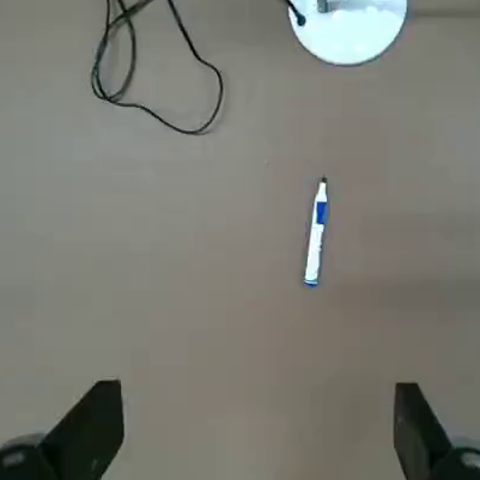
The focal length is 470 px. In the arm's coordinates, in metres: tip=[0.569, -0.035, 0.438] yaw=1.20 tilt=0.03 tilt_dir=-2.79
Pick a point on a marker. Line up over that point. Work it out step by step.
Marker: at (316, 235)
Going straight down, the gripper lands at: (291, 241)
Offset right in the picture ≈ 0.032 m
Offset up in the picture ≈ 0.008 m
Picture right, in the arm's axes = (cos(yaw), sin(yaw)) = (cos(1.20), sin(1.20)) = (0.362, 0.932)
Picture up, in the arm's axes = (-sin(yaw), cos(yaw)) = (-0.932, 0.362)
Move = offset right × picture right + offset up × picture up = 0.032 × (0.362, 0.932) + 0.008 × (-0.932, 0.362) = (0.004, 0.033) m
New position = tip + move = (0.569, -0.035) + (0.004, 0.033) = (0.573, -0.002) m
Length of the move = √(0.004² + 0.033²) = 0.033 m
Lined up already (within 0.02 m)? 0.033 ≥ 0.02, so no
